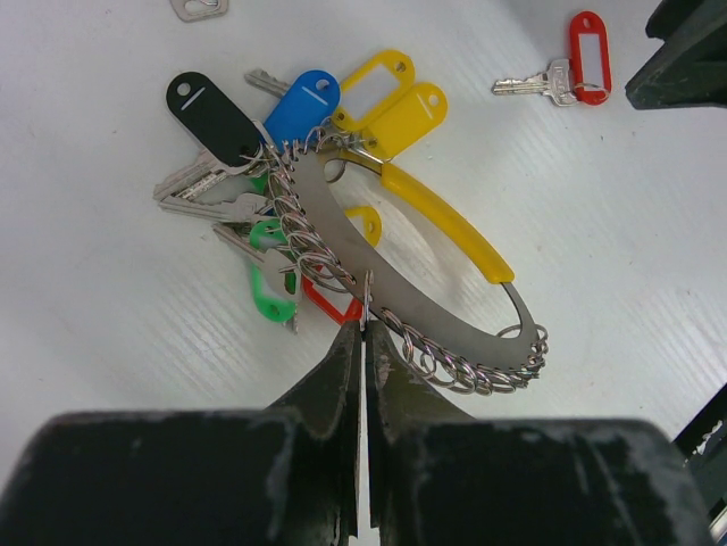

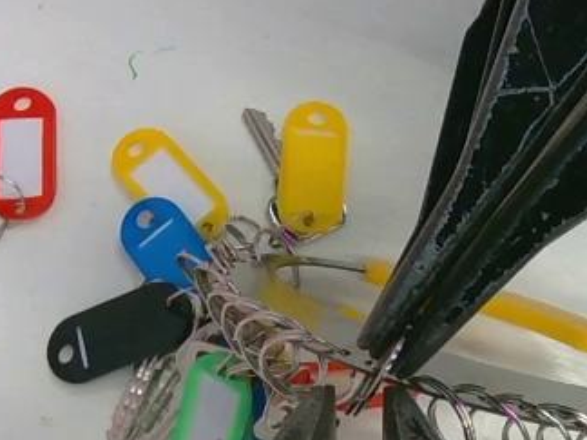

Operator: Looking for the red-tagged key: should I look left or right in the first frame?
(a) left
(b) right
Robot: b
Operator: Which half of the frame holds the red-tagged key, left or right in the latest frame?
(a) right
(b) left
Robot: b
